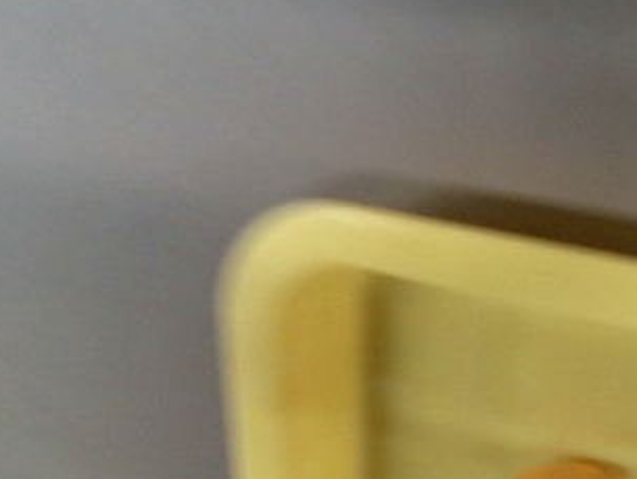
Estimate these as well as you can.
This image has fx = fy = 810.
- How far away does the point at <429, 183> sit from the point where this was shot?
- Approximately 19.5 centimeters.
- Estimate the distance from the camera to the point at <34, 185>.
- Approximately 26.8 centimeters.
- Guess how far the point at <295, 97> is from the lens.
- Approximately 20.7 centimeters.
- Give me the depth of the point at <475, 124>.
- Approximately 18.3 centimeters.
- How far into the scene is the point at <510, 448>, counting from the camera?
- Approximately 20.9 centimeters.
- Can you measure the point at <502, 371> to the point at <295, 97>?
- Approximately 8.6 centimeters.
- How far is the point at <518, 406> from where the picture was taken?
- Approximately 20.3 centimeters.
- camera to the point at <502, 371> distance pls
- Approximately 20.2 centimeters.
